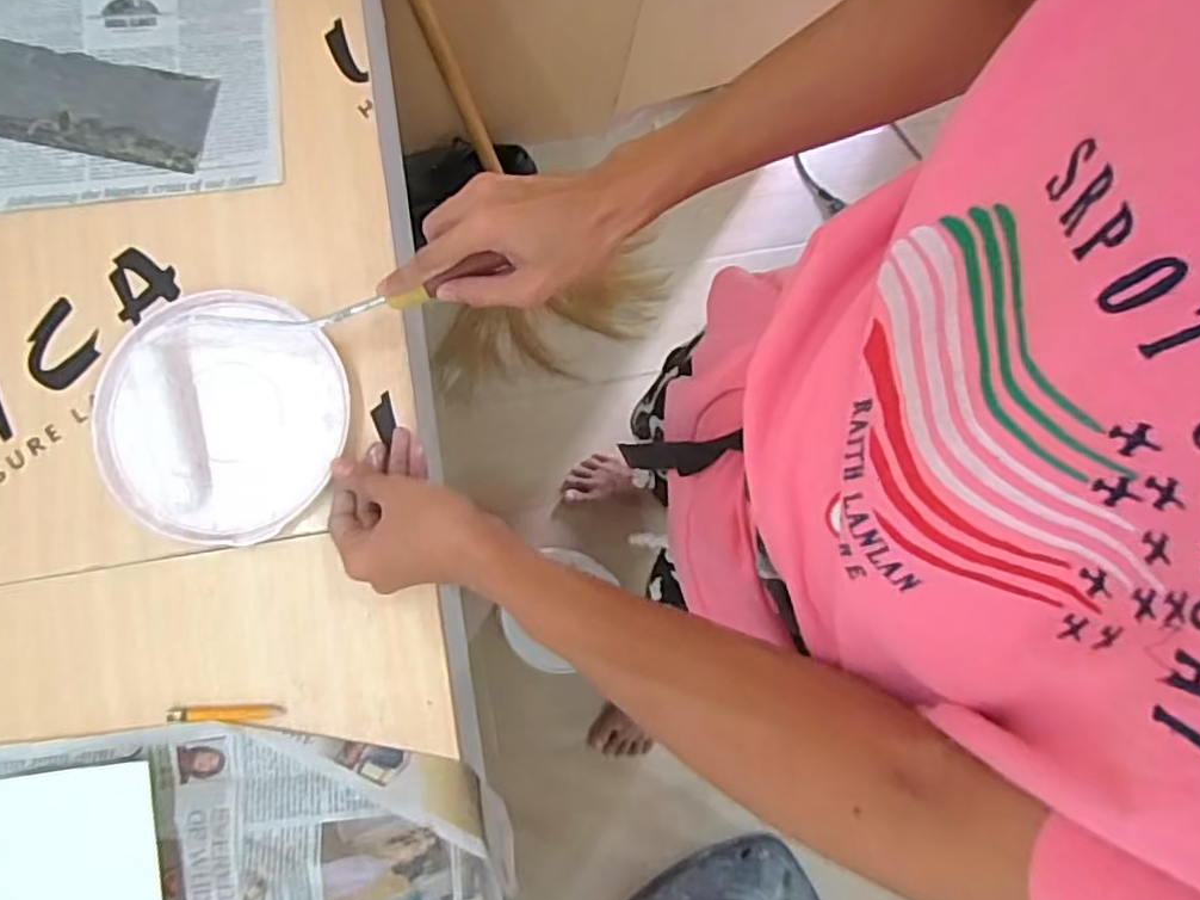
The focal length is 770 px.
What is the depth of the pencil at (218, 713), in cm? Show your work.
Edge pixels: (167, 714), (283, 714)
Physical span across the view ≈ 7.7 cm
Apparent span = 283 − 167 = 116 px
Distance = focal length × physical span ÷ apparent span = 770 × 7.7 ÷ 116 = 51.1 cm
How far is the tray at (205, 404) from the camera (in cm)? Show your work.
Edge pixels: (91, 420), (349, 420)
Physical span across the view ≈ 17.8 cm
Apparent span = 349 − 91 = 258 px
Distance = focal length × physical span ÷ apparent span = 770 × 17.8 ÷ 258 = 53.1 cm
